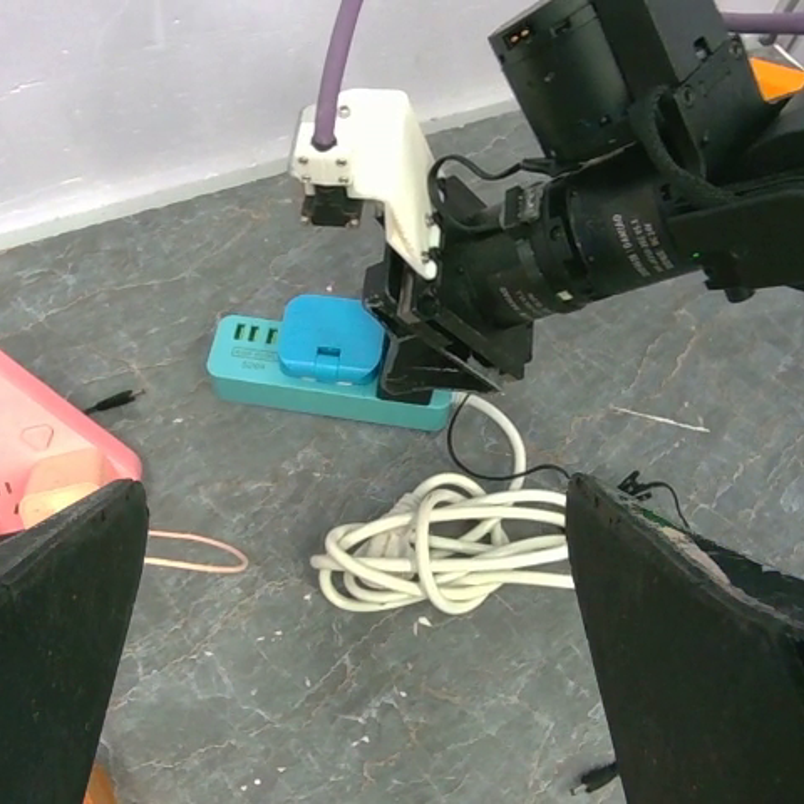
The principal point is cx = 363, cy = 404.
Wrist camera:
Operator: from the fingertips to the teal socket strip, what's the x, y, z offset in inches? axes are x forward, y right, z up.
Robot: 12.5, -2.9, 1.7
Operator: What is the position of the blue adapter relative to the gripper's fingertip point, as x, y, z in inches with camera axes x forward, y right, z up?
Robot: 12.0, -1.6, 1.7
